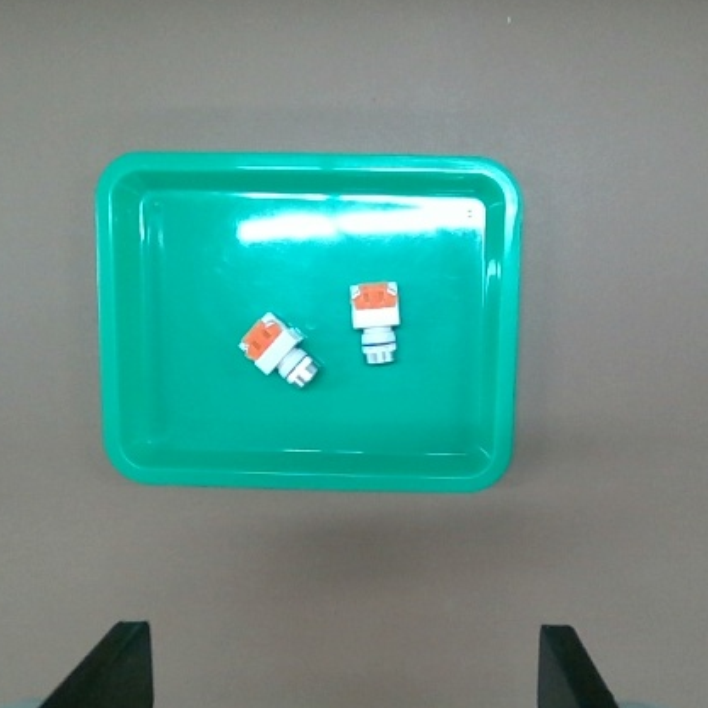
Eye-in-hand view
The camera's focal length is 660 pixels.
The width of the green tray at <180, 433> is 33.1 cm.
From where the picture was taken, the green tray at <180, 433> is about 56.2 cm away.
